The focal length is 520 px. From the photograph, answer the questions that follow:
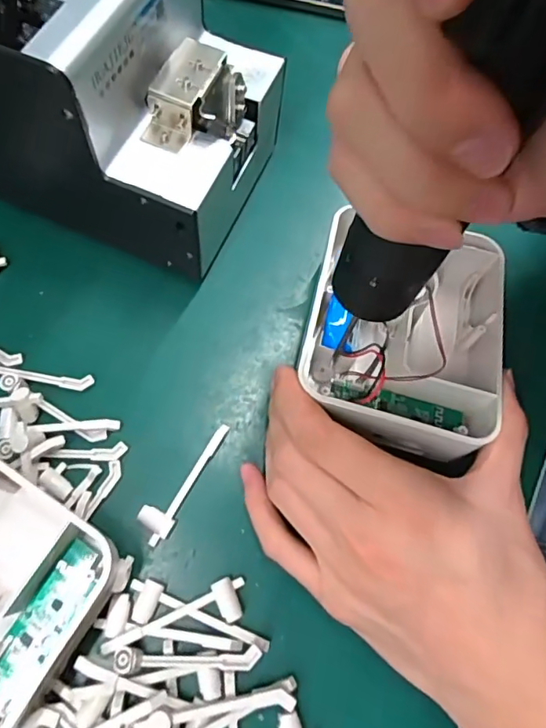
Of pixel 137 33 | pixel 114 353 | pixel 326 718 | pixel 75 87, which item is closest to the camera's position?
pixel 75 87

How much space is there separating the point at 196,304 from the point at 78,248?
0.088 m

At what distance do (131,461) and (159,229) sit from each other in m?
0.129

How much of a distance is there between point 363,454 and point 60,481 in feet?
0.521

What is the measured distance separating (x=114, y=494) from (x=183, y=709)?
0.325 feet

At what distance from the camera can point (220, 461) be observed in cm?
29.3

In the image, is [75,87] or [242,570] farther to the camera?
[242,570]

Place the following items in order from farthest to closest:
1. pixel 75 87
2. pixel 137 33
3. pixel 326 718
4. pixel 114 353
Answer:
pixel 114 353 → pixel 326 718 → pixel 137 33 → pixel 75 87

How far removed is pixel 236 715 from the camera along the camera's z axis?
251 millimetres

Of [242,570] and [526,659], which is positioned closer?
[526,659]

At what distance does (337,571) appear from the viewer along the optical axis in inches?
10.02

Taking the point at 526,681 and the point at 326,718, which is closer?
the point at 526,681

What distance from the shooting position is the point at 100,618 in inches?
10.35

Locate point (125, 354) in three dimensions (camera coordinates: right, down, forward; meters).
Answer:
(-0.090, -0.007, 0.308)

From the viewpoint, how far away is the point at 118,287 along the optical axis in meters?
0.322

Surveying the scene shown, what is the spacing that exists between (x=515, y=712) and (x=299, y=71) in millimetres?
427

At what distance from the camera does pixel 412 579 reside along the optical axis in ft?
0.767

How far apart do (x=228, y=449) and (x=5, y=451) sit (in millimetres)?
117

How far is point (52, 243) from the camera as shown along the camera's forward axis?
1.068ft

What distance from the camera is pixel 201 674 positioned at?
0.850 ft

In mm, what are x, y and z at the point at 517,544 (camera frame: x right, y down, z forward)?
(105, 76, 247)

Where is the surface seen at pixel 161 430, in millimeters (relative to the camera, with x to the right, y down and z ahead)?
(-64, 36, 297)

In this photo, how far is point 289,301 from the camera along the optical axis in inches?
13.05
